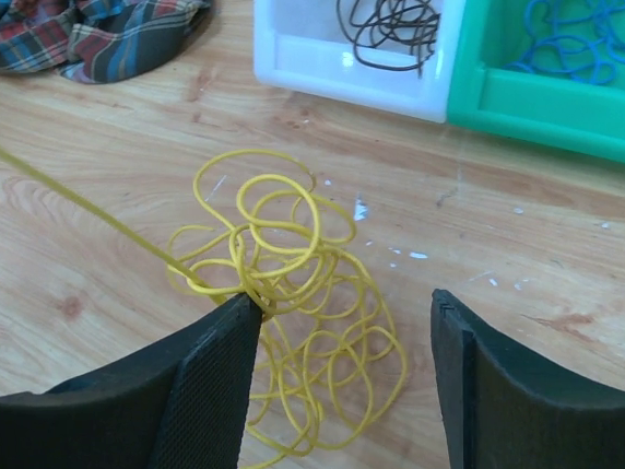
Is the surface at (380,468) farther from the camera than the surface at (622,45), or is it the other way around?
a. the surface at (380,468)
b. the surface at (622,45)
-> b
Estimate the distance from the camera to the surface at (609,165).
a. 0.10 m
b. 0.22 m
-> b
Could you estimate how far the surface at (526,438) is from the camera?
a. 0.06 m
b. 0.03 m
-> a
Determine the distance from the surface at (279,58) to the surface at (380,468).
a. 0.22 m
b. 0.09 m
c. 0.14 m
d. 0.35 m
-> a
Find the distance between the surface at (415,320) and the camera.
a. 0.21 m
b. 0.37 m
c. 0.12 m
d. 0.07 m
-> a
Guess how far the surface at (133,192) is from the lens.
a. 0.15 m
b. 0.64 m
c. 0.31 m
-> c
